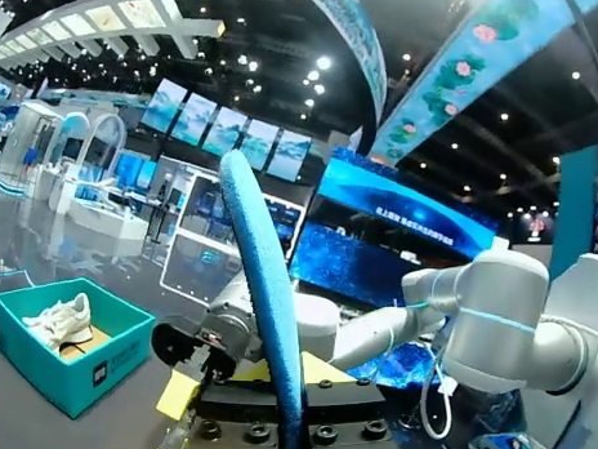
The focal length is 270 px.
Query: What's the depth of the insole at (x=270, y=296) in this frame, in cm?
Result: Roughly 7.3 centimeters.
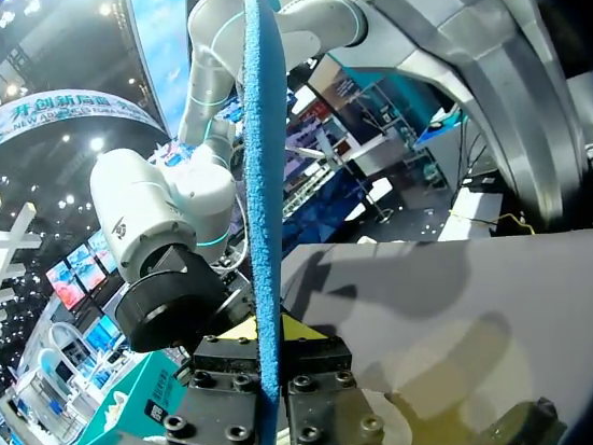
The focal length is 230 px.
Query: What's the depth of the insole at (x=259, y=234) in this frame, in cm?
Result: Roughly 5.7 centimeters.
